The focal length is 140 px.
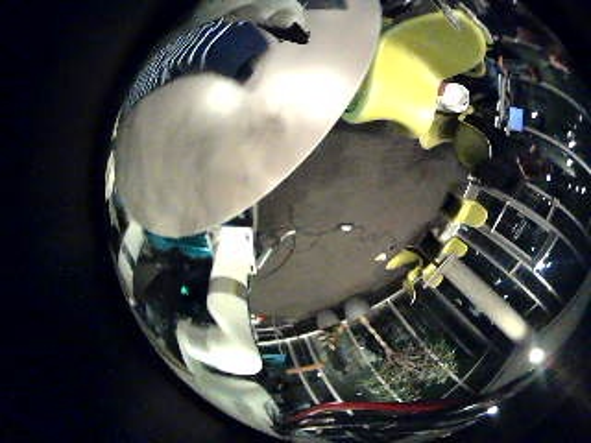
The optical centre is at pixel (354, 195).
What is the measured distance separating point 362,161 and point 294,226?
83.4cm

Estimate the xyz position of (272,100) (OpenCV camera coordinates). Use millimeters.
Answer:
(-133, -153, 176)

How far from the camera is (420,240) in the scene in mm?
2513

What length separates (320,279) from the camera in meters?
1.664

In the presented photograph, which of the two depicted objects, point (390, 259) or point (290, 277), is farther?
point (390, 259)

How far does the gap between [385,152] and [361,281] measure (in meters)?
2.129

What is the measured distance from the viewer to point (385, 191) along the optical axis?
1.461 m

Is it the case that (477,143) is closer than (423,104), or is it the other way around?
(423,104)

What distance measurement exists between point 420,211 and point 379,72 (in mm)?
1934

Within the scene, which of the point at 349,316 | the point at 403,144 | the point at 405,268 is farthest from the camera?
the point at 405,268

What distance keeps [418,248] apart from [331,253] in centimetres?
178.2

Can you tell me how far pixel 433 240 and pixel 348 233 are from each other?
2096 millimetres

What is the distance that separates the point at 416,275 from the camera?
7.402ft

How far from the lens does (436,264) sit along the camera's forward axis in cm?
204.3

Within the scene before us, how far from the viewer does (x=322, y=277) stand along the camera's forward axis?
5.446ft

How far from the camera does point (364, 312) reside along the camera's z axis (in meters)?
2.151

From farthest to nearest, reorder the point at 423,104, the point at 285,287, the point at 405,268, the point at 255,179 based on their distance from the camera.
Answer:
the point at 405,268 → the point at 285,287 → the point at 423,104 → the point at 255,179

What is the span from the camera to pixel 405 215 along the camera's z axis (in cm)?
184.8

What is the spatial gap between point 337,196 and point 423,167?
1.137 metres

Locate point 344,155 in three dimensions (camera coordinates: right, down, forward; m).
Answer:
(-0.080, -0.316, 1.095)

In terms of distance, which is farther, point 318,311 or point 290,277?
point 318,311

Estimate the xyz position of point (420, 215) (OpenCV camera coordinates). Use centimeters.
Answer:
(103.7, 31.5, 204.8)

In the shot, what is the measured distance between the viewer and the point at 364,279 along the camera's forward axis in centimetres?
220.3
